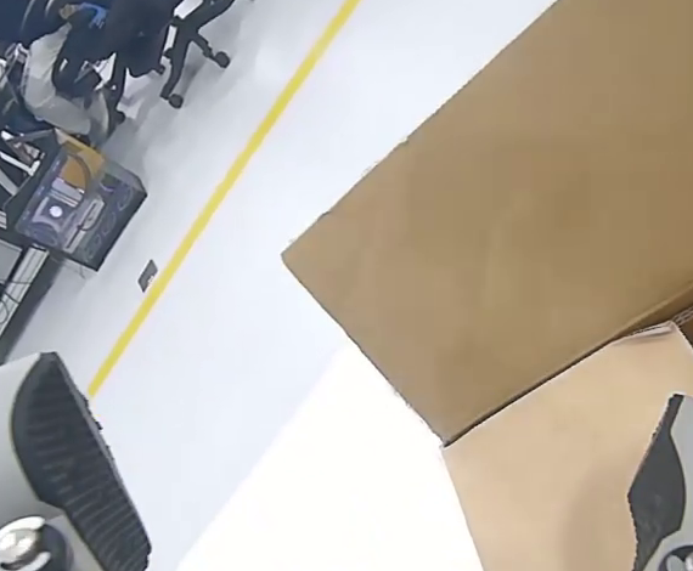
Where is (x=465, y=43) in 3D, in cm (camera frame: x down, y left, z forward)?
(-65.7, -32.5, 166.5)

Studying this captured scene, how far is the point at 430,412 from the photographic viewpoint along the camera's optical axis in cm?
26.9

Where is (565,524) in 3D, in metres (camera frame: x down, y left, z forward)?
(0.094, -0.087, 0.216)

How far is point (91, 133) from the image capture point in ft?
11.181

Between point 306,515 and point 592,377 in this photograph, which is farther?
point 306,515

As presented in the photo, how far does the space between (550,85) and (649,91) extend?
0.112 feet

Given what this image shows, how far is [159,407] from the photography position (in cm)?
194.3

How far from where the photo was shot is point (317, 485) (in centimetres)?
52.6

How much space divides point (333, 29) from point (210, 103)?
0.712 metres

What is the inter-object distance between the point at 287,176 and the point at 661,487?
1952 millimetres

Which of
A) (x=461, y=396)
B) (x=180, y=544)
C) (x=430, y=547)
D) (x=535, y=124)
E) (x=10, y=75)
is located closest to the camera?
(x=535, y=124)

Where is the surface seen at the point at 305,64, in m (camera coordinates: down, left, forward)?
(-0.793, 0.145, 2.235)

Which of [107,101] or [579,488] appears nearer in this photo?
[579,488]

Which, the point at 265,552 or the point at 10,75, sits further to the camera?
the point at 10,75

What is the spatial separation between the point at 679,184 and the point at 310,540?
0.426 m

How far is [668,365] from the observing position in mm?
219

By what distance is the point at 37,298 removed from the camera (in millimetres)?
3177

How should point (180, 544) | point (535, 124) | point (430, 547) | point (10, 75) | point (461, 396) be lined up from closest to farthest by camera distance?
1. point (535, 124)
2. point (461, 396)
3. point (430, 547)
4. point (180, 544)
5. point (10, 75)

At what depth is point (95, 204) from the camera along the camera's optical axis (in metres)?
2.700

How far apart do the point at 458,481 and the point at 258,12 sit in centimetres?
279.3

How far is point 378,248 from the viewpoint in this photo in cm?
24.6

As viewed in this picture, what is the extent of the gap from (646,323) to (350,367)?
0.351 m

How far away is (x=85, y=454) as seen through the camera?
10.1 cm
